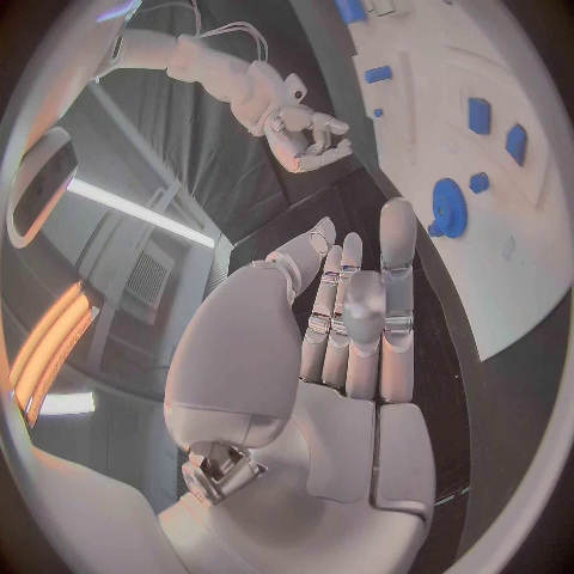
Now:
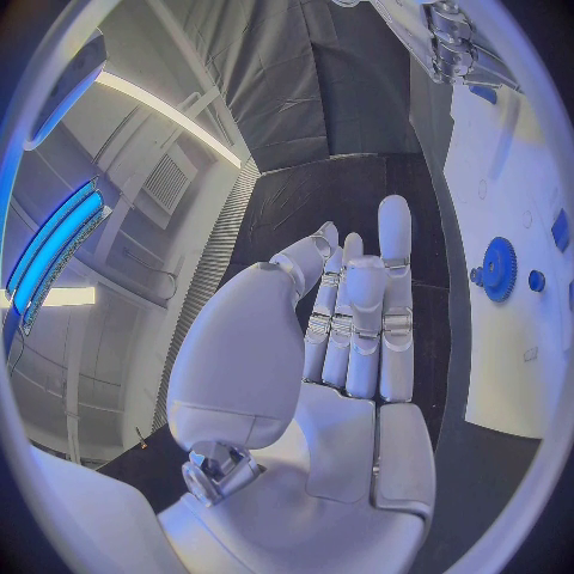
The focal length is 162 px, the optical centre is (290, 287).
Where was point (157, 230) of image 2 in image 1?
[145, 327]
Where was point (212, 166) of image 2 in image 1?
[187, 253]
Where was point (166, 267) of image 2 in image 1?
[160, 361]
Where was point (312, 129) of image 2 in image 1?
[269, 189]
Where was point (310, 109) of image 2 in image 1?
[262, 172]
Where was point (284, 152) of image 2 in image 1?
[248, 219]
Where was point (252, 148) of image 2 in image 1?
[221, 225]
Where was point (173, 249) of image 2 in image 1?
[165, 342]
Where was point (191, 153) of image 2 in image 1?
[166, 246]
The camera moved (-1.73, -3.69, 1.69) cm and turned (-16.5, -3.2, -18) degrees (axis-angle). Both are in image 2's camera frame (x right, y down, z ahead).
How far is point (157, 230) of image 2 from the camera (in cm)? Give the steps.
Match in image 1: (145, 327)
Lens distortion: too large to triangulate
Depth by eye ≈ 143.1 cm
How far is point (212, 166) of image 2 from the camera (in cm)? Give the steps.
Match in image 1: (187, 253)
Lens distortion: too large to triangulate
Depth by eye ≈ 185.0 cm
